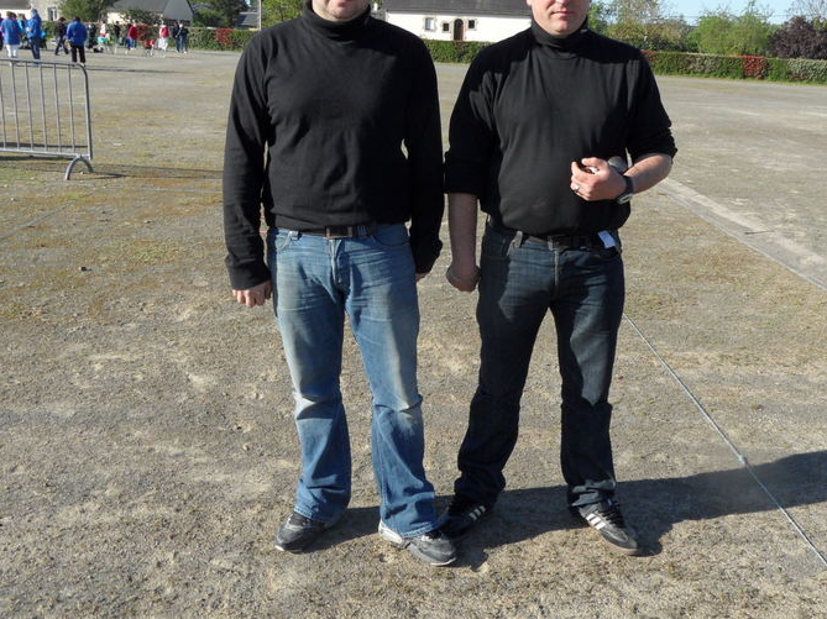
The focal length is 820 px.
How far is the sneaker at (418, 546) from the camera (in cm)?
249.6
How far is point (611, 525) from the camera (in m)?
2.520
